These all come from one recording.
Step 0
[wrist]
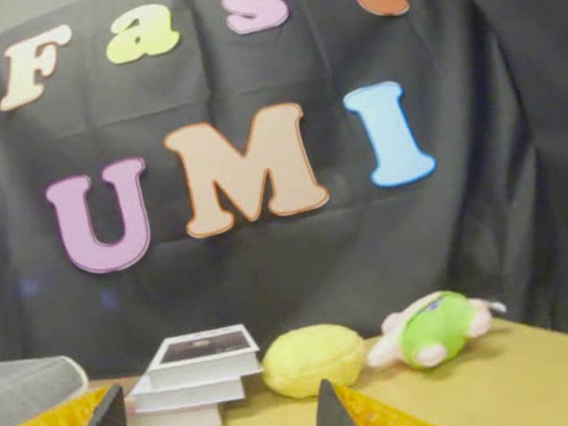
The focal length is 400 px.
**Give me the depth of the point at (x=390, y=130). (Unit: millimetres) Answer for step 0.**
1104 millimetres

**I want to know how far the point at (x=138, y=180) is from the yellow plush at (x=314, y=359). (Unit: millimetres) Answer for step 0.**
774 millimetres

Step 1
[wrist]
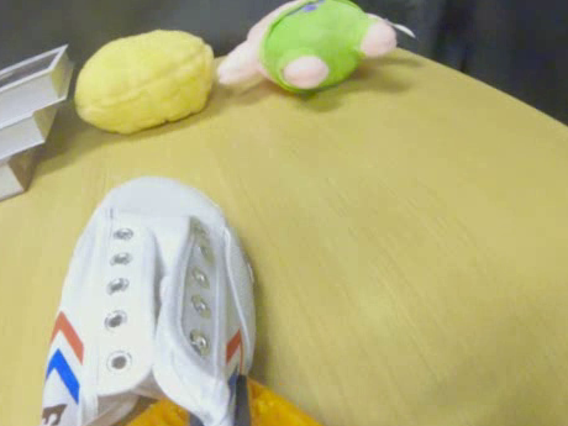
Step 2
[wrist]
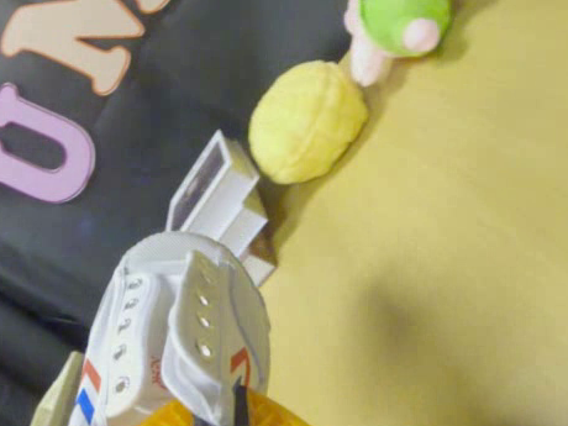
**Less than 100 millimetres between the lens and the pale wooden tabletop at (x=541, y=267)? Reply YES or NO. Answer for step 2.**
NO

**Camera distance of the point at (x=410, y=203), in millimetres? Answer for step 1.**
272 millimetres

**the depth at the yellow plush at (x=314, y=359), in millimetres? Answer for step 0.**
585 millimetres

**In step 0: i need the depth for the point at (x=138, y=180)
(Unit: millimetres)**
1090 millimetres

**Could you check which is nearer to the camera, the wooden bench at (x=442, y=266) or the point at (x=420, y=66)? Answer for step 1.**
the wooden bench at (x=442, y=266)

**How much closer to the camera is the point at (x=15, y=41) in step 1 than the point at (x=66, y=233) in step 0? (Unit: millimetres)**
401 millimetres

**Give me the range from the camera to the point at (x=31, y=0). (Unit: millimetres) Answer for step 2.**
678 millimetres

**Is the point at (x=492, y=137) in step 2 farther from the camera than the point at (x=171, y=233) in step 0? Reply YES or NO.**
NO

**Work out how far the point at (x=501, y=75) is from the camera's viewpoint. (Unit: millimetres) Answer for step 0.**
1069 millimetres

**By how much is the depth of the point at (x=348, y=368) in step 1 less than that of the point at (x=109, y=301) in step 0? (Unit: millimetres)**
869 millimetres

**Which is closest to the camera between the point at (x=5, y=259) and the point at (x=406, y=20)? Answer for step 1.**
the point at (x=5, y=259)

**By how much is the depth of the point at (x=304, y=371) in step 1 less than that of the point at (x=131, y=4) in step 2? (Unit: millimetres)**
553 millimetres

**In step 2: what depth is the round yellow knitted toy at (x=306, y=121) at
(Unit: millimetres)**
444 millimetres

